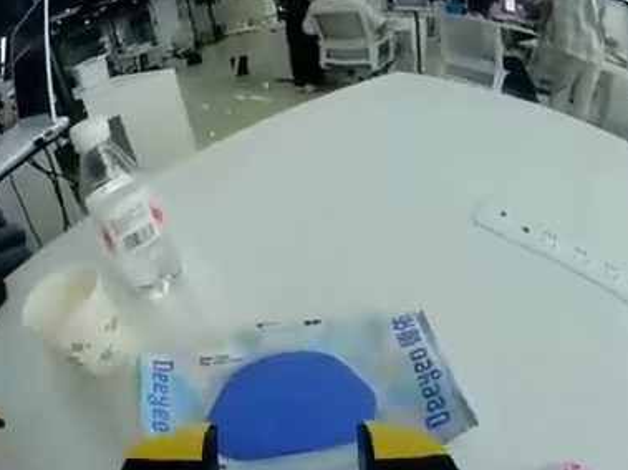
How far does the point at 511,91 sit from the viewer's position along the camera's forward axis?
1877mm

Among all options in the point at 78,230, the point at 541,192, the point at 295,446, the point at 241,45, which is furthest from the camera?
the point at 241,45

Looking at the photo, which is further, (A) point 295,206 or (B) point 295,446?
(A) point 295,206

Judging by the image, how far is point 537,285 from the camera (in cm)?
27.0

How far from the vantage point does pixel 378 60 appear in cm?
252.2

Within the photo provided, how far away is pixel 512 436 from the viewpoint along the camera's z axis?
0.172m

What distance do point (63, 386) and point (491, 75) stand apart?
241.9 cm

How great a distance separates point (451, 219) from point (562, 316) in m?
0.157

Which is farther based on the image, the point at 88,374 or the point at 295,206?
the point at 295,206

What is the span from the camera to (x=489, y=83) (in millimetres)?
1900

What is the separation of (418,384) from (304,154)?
1.258 feet

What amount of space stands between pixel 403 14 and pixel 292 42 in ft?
3.740

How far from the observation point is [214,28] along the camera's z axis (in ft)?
15.106

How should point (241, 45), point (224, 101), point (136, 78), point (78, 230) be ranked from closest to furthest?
point (78, 230), point (136, 78), point (224, 101), point (241, 45)

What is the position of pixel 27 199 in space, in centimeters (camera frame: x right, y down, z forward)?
(-139.4, -23.1, 129.7)

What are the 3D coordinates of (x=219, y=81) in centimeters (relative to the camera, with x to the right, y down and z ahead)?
(-123.5, -213.0, 435.1)

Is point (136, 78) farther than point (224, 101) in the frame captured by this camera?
No

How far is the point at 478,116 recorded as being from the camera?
607 mm

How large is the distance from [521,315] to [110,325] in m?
0.324

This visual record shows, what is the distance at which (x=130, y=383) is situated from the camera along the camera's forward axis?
229mm

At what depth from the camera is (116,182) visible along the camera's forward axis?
0.772 feet

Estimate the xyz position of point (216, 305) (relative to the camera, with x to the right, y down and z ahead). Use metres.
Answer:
(-0.084, 0.060, 0.289)

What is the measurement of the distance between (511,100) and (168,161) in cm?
175.2
